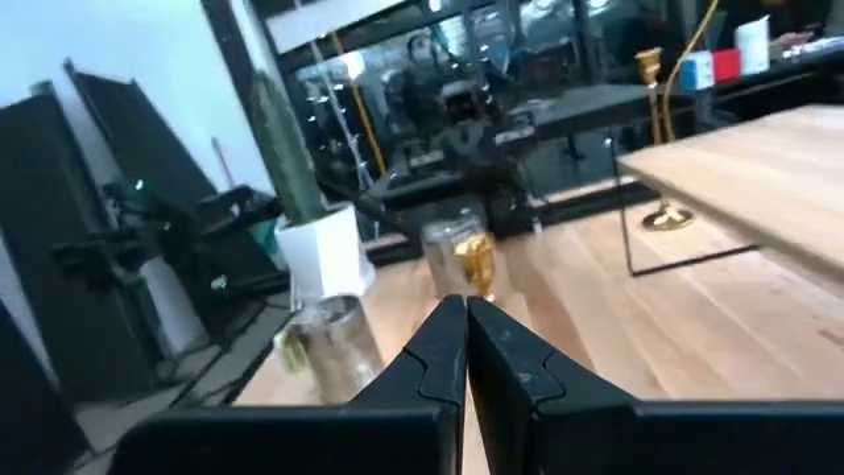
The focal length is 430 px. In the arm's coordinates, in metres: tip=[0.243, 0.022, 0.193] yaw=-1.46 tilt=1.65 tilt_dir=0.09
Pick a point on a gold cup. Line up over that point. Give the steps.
Gold cup: at (476, 248)
Spot straight below the gripper: below the image
Error right in the image ≈ 0.008 m
Error up in the image ≈ 0.208 m
Image right, in the arm's axes = (cos(yaw), sin(yaw)) = (cos(-1.46), sin(-1.46)) = (0.111, -0.994)
Image up, in the arm's axes = (-sin(yaw), cos(yaw)) = (0.994, 0.111)
Move = error right · image right + error up · image up = 0.008 · (0.111, -0.994) + 0.208 · (0.994, 0.111) = (0.208, 0.015) m
Target = tip + move = (0.243, 0.022) + (0.208, 0.015) = (0.451, 0.037) m
Length of the move = √(0.208² + 0.015²) = 0.209 m
Lined up before moving (within 0.02 m)? 0.209 ≥ 0.02, so no
